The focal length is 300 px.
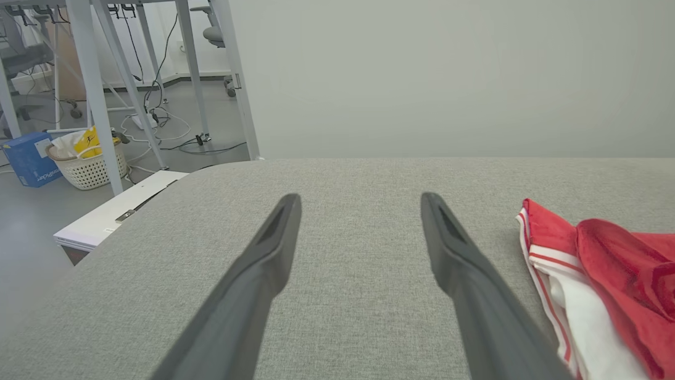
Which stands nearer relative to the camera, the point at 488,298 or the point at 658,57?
the point at 488,298

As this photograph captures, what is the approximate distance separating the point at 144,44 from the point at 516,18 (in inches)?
108.56

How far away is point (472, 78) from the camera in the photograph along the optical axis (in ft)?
2.007

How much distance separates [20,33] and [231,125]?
4.882 ft

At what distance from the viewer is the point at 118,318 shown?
26.2 cm

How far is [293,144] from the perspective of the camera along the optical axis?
77.5cm

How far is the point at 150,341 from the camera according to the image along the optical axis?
24.1cm

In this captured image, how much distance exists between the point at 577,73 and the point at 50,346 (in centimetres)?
87.3

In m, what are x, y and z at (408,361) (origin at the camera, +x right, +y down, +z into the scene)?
(0.050, 0.119, 0.209)

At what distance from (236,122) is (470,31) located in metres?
1.602

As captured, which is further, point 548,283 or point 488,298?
point 548,283

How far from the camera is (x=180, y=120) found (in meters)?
1.988

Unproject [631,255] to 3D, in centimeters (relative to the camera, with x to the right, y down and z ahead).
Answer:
(22.6, 5.1, 21.6)

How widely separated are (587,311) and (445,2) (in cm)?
56.5

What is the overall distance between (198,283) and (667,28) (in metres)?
0.877

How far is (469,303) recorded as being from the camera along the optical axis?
0.230 ft

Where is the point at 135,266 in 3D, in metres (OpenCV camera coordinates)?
(-0.210, 0.079, 0.318)

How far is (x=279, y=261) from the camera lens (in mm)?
81

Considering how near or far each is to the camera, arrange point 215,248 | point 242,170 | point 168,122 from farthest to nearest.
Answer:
point 168,122, point 242,170, point 215,248

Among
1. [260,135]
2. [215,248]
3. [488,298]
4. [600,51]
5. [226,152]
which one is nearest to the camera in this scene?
[488,298]

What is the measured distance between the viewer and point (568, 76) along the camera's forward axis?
1.893 ft

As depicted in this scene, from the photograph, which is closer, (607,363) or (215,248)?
(607,363)

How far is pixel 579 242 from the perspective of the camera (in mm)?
234
